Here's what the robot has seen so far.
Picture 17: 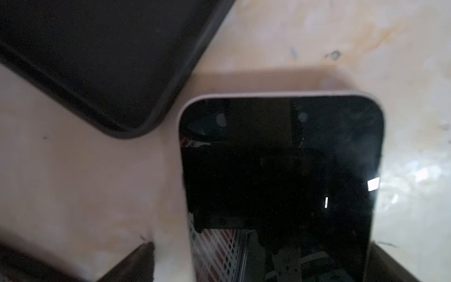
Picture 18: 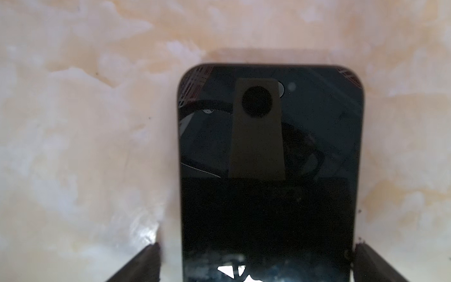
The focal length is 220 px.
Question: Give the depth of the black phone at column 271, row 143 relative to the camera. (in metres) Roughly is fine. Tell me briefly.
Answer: 0.09 m.

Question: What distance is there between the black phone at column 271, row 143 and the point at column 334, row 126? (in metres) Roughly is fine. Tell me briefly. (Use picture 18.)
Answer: Straight line: 0.03 m.

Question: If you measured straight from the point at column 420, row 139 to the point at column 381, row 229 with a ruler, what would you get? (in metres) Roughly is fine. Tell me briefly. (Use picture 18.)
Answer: roughly 0.04 m

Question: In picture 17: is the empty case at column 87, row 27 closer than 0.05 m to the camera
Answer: no

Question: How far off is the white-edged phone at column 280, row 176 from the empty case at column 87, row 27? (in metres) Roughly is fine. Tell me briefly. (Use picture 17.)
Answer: Close to 0.08 m.

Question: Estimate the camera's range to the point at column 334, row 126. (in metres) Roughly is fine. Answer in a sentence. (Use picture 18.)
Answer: It's 0.08 m away.

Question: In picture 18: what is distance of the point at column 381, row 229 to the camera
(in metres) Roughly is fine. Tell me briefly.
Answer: 0.09 m or so.

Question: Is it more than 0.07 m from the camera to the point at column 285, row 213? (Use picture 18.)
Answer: yes

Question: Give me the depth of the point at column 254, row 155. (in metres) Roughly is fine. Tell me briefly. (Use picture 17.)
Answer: Somewhere near 0.08 m.

